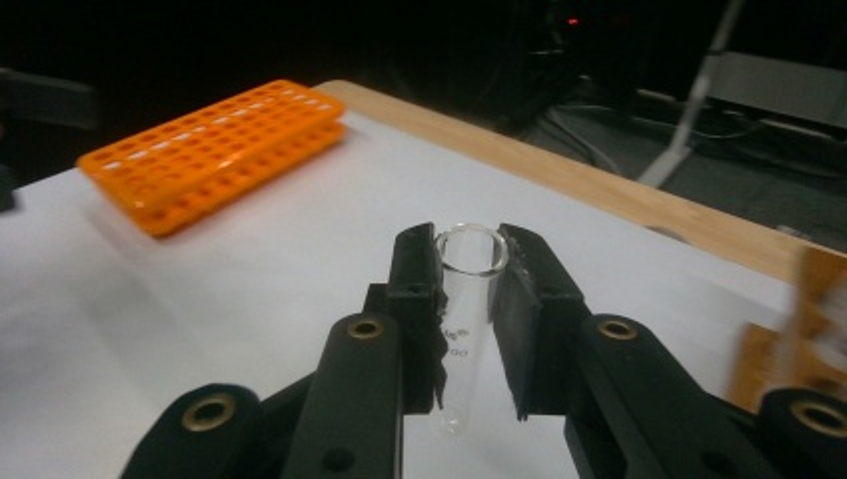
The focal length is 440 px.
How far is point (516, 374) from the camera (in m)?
0.09
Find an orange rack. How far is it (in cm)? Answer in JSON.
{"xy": [180, 168], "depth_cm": 39.4}
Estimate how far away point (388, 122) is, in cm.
58.9
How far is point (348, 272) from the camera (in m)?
0.35
